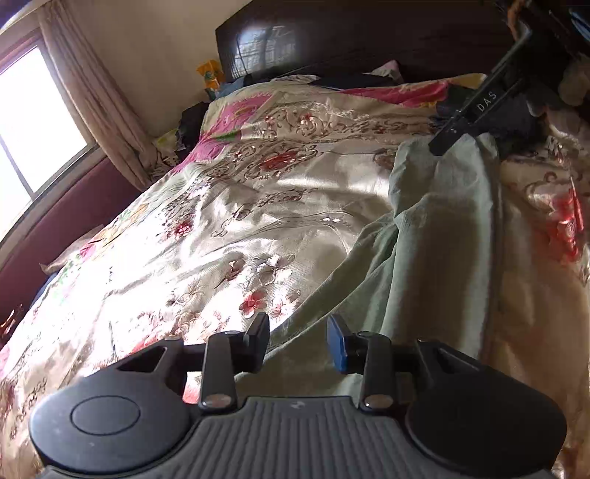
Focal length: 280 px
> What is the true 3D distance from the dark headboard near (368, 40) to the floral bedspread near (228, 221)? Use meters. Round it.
Approx. 0.76m.
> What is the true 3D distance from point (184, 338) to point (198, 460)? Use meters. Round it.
Approx. 0.29m.
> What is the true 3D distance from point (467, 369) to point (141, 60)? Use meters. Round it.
Approx. 2.38m.
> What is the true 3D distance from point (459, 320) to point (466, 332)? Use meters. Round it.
Approx. 0.01m.
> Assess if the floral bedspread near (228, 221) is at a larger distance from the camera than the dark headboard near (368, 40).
No.
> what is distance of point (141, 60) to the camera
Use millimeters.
Approx. 1426mm.
